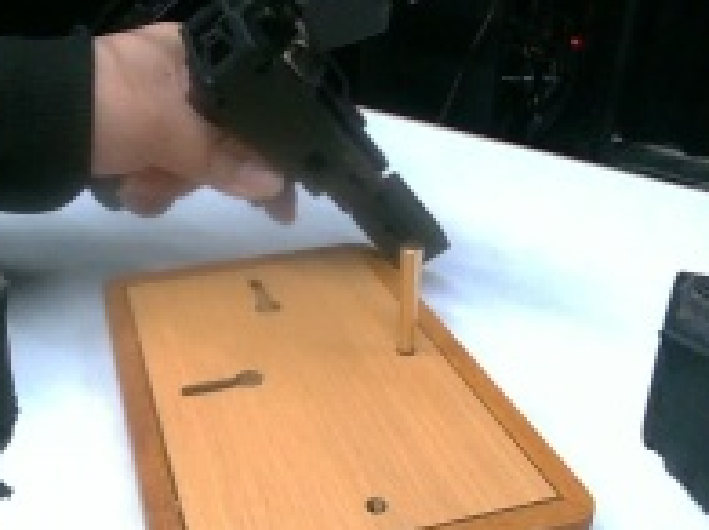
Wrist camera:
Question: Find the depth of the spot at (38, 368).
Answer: 12.0 inches

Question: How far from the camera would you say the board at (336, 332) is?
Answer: 11.7 inches

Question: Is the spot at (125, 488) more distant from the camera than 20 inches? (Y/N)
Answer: N

